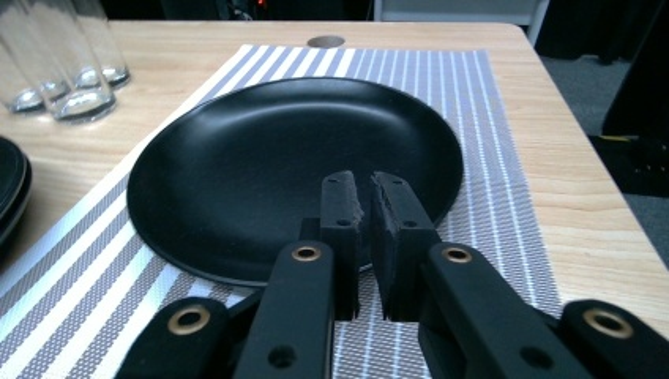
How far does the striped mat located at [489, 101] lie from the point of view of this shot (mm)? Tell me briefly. The striped mat located at [489, 101] appears at a camera distance of 312mm.
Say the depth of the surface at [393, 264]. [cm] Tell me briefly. The distance from the camera to the surface at [393, 264] is 8cm.
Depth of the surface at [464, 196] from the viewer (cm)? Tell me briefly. The camera is separated from the surface at [464, 196] by 22cm.
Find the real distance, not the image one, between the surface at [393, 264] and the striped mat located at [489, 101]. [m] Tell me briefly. The Euclidean distance from the surface at [393, 264] to the striped mat located at [489, 101] measures 0.28m.
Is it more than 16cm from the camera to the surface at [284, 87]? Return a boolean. true
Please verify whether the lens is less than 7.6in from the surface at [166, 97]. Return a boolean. false
